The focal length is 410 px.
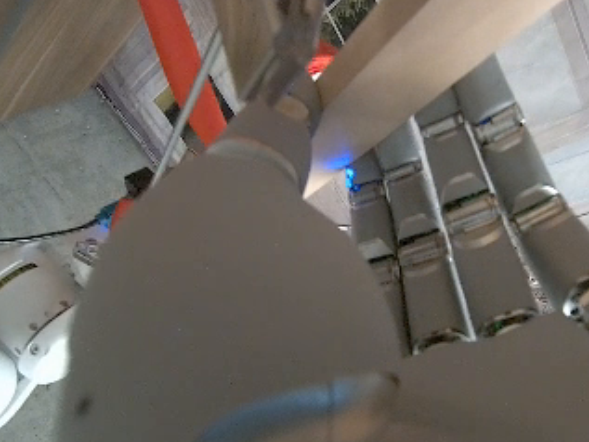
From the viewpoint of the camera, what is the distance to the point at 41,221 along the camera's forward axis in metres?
0.892

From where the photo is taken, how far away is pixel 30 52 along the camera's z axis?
0.718 metres

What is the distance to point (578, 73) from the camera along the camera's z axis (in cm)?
49.7

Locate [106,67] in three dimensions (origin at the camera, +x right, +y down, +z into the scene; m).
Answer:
(-0.376, -0.288, 0.954)

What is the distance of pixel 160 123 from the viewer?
37.67 inches

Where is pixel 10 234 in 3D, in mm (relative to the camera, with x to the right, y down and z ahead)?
(-505, 27, 850)

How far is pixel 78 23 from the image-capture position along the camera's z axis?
712mm

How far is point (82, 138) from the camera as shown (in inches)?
39.24

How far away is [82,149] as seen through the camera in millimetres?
989

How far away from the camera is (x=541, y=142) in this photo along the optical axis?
0.557m

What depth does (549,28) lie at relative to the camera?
497 mm
